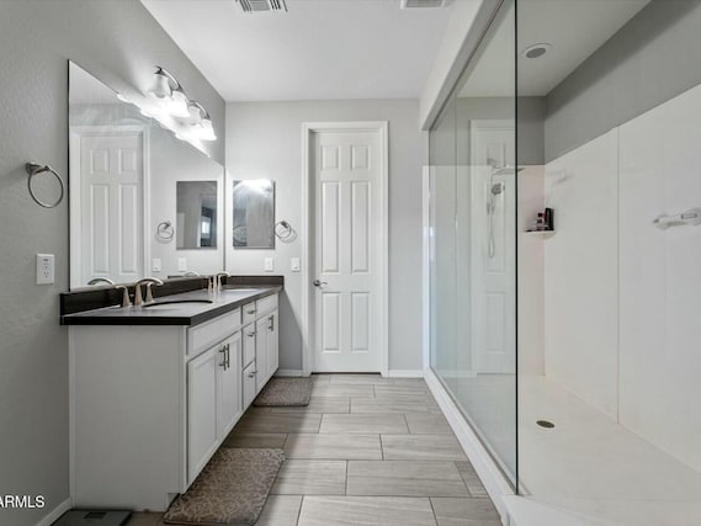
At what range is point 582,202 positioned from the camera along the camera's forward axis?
2.87 m

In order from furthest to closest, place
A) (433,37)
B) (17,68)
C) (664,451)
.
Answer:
(433,37)
(664,451)
(17,68)

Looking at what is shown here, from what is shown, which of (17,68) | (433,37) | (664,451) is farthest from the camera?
(433,37)

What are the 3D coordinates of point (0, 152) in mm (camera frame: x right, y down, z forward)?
(-1238, -392, 1325)

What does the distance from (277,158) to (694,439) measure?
137 inches

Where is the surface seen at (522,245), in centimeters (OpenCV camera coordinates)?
(152, -15, 332)

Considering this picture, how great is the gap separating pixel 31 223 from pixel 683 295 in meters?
2.99

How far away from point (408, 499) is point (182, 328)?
127cm

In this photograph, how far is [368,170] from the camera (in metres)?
3.60

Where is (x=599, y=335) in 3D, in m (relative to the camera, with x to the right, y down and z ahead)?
(1.76, 0.51, 2.67)

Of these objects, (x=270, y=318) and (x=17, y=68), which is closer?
(x=17, y=68)

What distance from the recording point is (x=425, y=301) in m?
3.48

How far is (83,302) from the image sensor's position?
1690 millimetres

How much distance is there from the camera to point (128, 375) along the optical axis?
1.59 metres

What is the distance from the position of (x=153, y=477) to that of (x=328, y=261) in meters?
2.31

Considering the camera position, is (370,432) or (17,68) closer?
(17,68)

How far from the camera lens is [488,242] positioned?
1984 mm

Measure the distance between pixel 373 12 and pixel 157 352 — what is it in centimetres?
228

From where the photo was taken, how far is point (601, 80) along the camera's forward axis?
2670mm

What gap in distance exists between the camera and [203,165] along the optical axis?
305cm

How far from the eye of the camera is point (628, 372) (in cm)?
235

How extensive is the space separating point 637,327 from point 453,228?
1240mm

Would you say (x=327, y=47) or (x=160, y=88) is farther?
(x=327, y=47)
